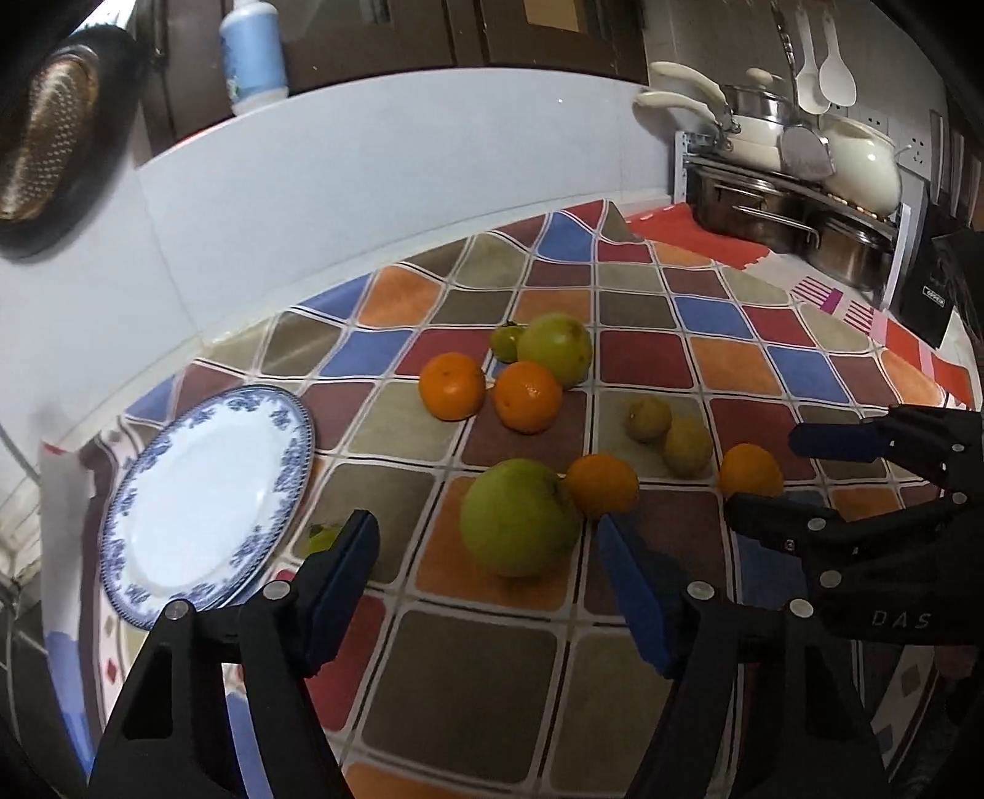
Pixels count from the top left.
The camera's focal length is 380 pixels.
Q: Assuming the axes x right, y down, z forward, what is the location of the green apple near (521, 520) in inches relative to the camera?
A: (0.5, 1.5, 5.2)
